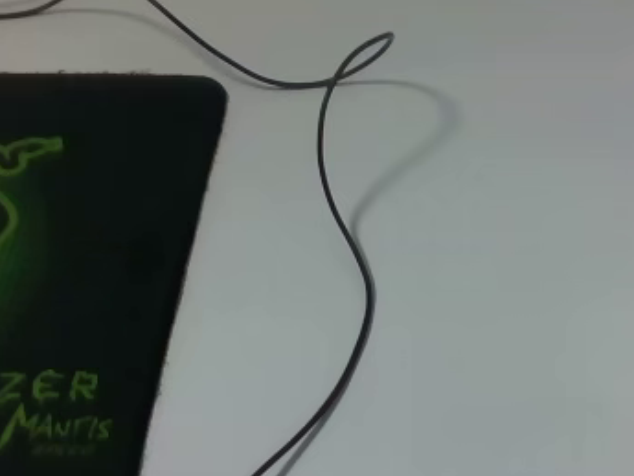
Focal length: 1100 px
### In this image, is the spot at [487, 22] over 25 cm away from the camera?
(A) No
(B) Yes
B

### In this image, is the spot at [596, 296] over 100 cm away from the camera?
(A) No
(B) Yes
A

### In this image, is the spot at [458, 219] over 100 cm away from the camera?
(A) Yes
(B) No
B

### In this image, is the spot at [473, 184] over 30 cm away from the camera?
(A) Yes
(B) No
A

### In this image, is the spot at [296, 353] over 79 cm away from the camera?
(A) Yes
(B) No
B

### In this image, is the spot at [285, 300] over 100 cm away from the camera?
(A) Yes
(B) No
B

